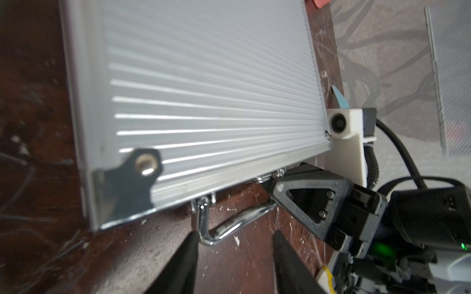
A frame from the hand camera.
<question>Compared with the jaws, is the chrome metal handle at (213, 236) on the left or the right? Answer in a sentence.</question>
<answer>With respect to the fingers, the chrome metal handle at (213, 236) is located on the left.</answer>
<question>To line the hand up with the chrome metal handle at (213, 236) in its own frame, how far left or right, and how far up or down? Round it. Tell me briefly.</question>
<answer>You'd move 1 inch to the left and 2 inches down.</answer>
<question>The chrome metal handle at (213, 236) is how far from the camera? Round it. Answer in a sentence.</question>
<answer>The chrome metal handle at (213, 236) sits 6 inches from the camera.</answer>
